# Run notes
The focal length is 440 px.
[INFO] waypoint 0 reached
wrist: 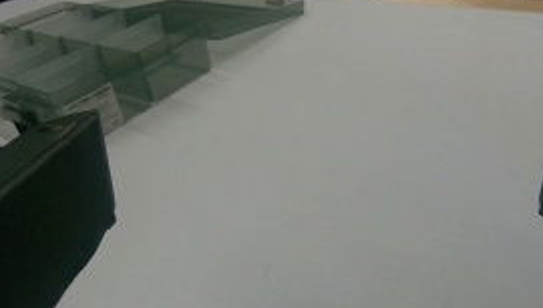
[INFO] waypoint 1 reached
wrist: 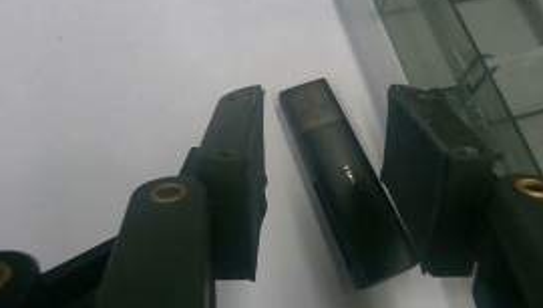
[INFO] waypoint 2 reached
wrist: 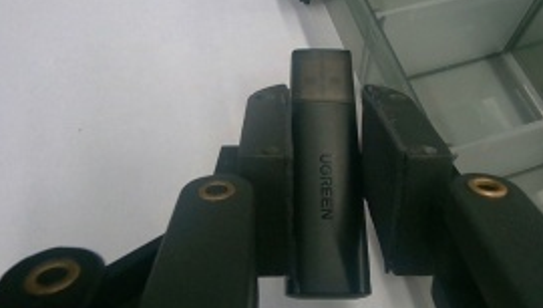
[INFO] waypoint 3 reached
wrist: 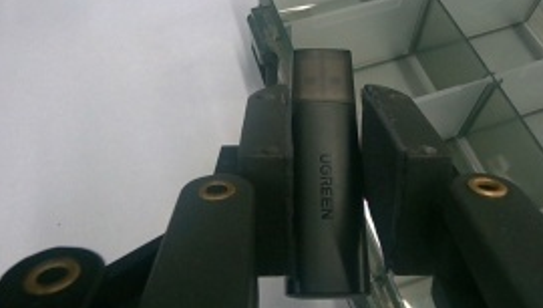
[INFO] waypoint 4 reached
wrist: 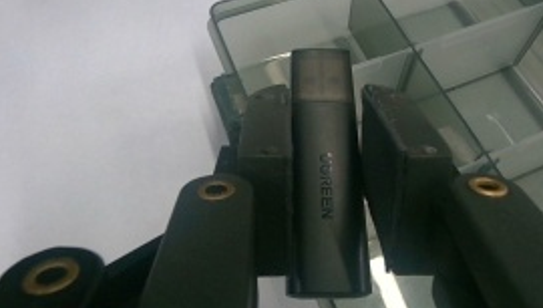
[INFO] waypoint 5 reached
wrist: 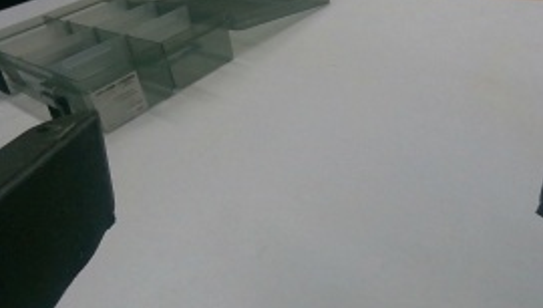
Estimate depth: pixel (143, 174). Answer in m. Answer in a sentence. It's about 0.258m away.
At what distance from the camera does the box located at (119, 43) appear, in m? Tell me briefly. Maybe 0.336m.
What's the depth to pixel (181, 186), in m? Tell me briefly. Estimated at 0.242m.
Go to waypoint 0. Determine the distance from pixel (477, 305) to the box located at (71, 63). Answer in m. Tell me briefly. approx 0.287m
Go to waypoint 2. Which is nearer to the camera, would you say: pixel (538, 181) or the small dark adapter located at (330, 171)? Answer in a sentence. The small dark adapter located at (330, 171) is closer.
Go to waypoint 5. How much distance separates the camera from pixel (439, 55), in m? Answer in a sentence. It's about 0.308m away.
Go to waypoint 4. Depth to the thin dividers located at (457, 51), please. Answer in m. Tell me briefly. Roughly 0.165m from the viewpoint.
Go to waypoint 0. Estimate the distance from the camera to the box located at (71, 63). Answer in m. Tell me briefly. About 0.307m from the camera.
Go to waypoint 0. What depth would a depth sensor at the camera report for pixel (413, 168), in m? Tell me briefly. Roughly 0.219m from the viewpoint.
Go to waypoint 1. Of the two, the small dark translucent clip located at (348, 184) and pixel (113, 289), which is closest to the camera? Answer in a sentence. Pixel (113, 289) is nearer.
